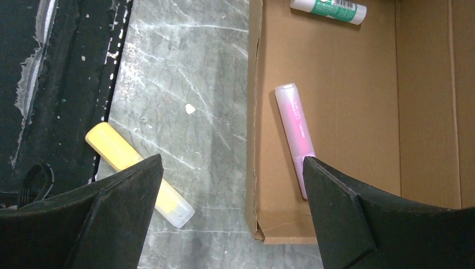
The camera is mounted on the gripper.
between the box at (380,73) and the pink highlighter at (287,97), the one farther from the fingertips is the box.
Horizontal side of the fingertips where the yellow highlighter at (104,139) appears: left
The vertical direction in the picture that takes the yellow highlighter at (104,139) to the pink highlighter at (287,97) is up.
